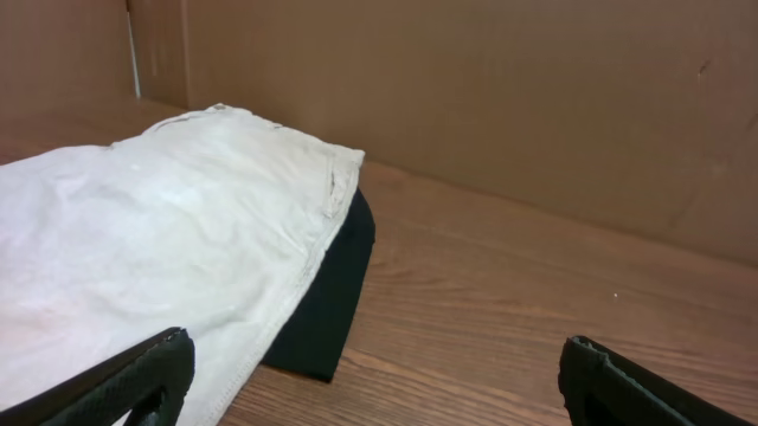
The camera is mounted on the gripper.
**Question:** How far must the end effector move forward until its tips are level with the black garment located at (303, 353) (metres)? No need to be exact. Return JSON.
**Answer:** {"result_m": 0.14}

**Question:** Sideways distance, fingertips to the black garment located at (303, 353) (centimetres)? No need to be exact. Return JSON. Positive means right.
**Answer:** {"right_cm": -6}

